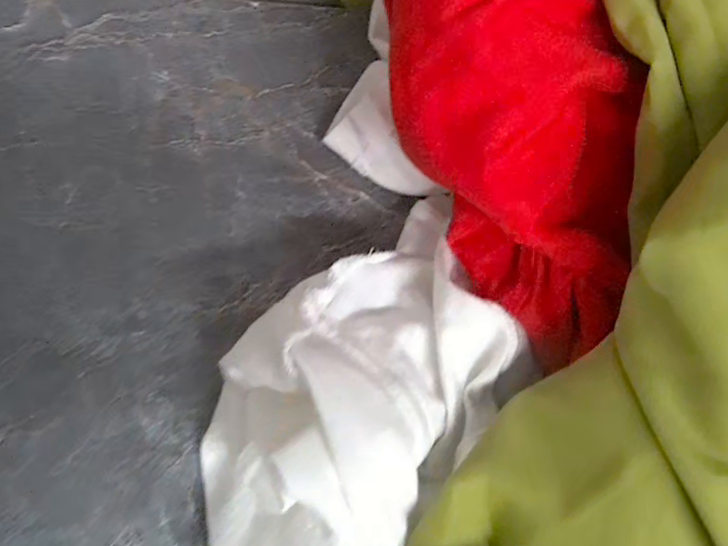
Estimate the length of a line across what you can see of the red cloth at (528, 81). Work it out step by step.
Actual size ~ 7.6 cm
Edges: (396, 123), (624, 52)
Size in pixels = sqrt((624 - 396)**2 + (123 - 52)**2) = 239 px
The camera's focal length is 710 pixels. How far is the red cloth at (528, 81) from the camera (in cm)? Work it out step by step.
Distance from the camera = focal length * actual size / size in pixels = 710 * 7.6 / 239 = 22.6 cm
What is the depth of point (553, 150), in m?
0.22
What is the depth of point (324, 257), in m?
0.26
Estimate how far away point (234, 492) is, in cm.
19.7
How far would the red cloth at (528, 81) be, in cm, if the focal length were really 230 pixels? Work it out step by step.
Distance from the camera = focal length * actual size / size in pixels = 230 * 7.6 / 239 = 7.3 cm
